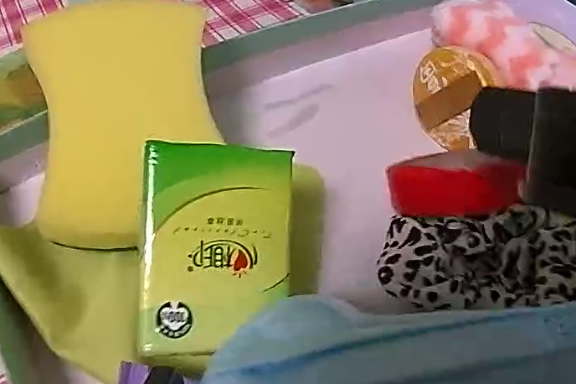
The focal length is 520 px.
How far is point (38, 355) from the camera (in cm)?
16.2
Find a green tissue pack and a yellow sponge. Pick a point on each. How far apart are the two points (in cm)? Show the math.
Green tissue pack: pixel (217, 204), depth ≈ 15.0 cm
Yellow sponge: pixel (115, 64), depth ≈ 17.3 cm
Offset in the image plane ≈ 7.0 cm
Depth offset = 17.3 - 15.0 = 2.3 cm
Total distance = √(offset in the image plane² + depth offset²) = √(7.0² + 2.3²) = 7.4 cm
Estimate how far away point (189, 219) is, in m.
0.15
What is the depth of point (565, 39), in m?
0.30
